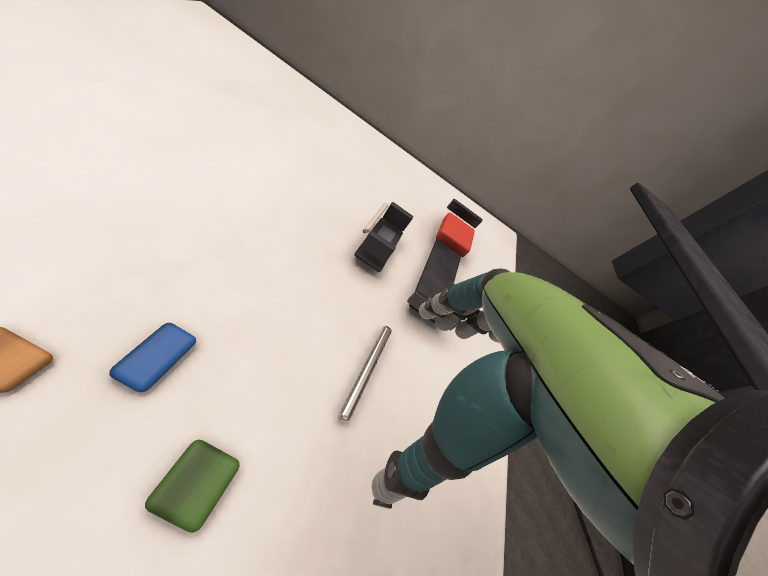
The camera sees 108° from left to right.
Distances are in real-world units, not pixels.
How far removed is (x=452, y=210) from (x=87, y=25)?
70.8 centimetres

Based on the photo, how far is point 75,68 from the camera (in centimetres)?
40.5

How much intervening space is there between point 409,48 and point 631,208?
203.9 centimetres

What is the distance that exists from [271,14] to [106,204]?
2761 millimetres

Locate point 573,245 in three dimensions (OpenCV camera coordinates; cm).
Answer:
(167.6, -37.6, 249.5)

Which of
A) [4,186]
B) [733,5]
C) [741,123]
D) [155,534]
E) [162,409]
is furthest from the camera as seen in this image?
[741,123]

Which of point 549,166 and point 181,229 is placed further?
point 549,166

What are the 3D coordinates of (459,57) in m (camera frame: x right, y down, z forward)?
(0.519, -1.583, 1.939)

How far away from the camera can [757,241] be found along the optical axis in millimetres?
1410

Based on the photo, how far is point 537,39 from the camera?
1.756m

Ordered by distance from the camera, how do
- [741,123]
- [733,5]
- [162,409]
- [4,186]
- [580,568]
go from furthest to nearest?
1. [741,123]
2. [733,5]
3. [580,568]
4. [4,186]
5. [162,409]

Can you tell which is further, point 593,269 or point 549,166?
point 593,269

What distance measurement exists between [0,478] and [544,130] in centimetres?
265.1

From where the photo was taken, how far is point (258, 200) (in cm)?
42.7

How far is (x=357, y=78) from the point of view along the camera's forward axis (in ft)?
7.328

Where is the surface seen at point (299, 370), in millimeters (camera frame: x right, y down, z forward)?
(-96, 93, 320)

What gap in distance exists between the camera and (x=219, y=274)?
33.7 cm

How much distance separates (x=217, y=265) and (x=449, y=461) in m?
0.340

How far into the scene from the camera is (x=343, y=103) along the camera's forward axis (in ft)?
7.783

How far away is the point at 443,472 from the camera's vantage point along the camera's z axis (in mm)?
107

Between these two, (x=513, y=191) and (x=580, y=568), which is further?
(x=513, y=191)

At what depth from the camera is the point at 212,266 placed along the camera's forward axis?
0.339m

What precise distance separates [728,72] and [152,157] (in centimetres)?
274.8
